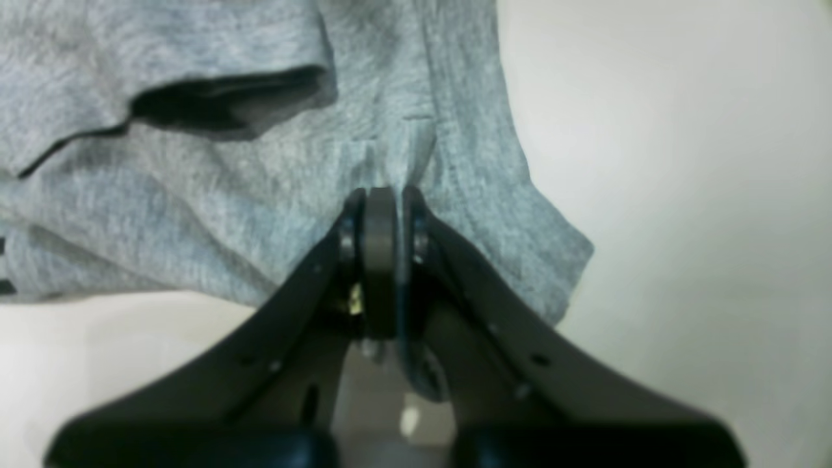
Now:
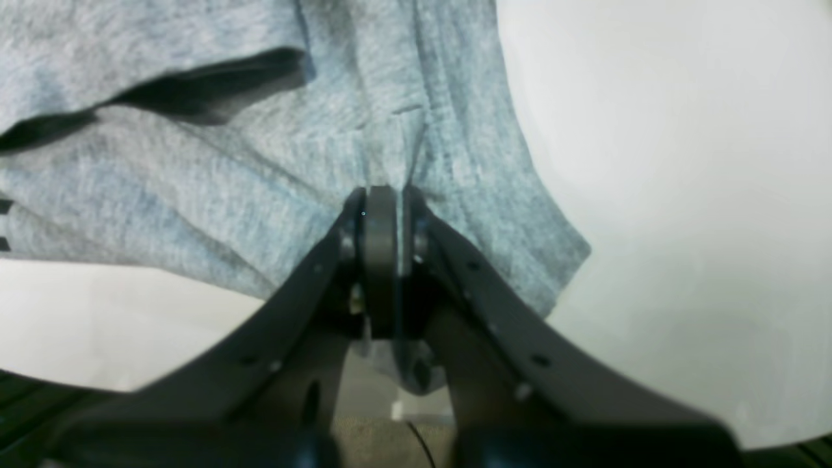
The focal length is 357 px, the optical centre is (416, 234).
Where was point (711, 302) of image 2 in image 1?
out of view
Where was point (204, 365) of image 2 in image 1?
on the gripper
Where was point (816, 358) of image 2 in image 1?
out of view
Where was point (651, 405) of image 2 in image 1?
on the gripper
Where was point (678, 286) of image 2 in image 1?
out of view
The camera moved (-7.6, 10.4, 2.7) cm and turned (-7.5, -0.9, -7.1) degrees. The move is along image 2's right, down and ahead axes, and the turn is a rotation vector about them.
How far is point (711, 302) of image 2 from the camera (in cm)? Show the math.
Match in image 1: out of view, so can't triangulate
Estimated depth: about 12.4 cm
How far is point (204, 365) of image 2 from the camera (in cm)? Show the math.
Match in image 1: it moves with the camera, so can't triangulate
Estimated depth: about 5.5 cm
